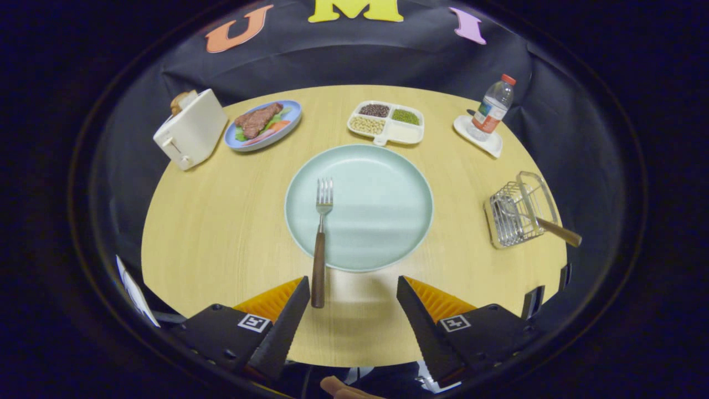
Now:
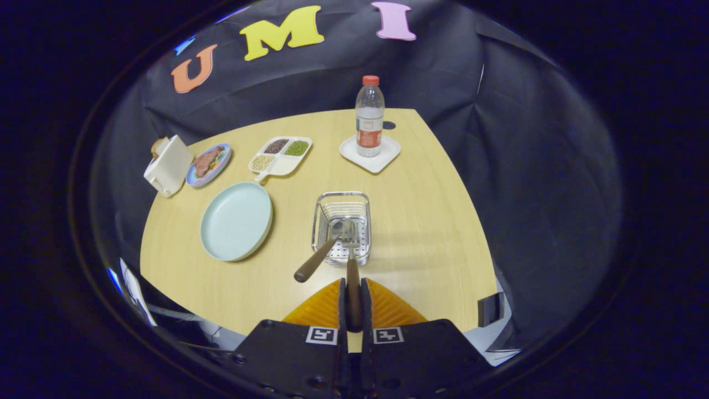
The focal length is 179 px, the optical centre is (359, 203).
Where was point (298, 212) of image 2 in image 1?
[448, 189]
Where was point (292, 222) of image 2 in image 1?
[447, 200]
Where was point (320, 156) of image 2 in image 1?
[435, 131]
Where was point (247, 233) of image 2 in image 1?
[388, 215]
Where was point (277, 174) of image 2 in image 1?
[399, 141]
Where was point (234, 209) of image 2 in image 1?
[347, 182]
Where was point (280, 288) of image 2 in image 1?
[453, 282]
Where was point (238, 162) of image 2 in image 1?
[317, 123]
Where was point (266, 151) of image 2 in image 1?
[363, 113]
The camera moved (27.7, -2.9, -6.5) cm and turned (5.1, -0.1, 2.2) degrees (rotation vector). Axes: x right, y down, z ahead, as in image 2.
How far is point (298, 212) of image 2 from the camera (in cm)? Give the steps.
Match in image 1: (448, 189)
Lens distortion: too large to triangulate
Estimated depth ≈ 34.7 cm
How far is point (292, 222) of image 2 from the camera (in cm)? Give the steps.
Match in image 1: (447, 200)
Lens distortion: too large to triangulate
Estimated depth ≈ 33.4 cm
